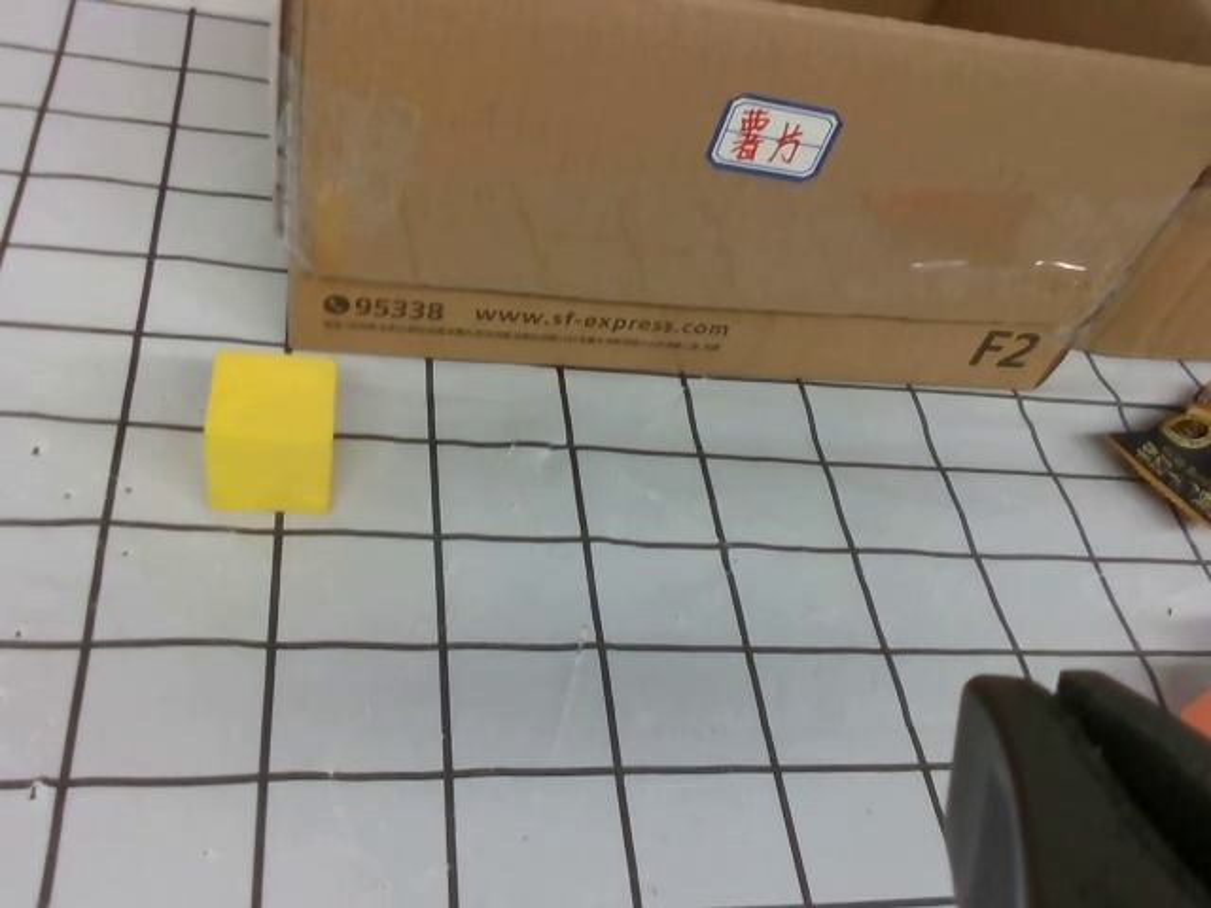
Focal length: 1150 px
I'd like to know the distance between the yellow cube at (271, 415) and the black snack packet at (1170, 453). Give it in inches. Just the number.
13.7
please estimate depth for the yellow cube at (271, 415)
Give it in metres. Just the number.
0.341
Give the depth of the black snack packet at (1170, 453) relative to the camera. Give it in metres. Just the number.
0.463
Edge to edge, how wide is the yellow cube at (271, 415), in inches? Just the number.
1.4
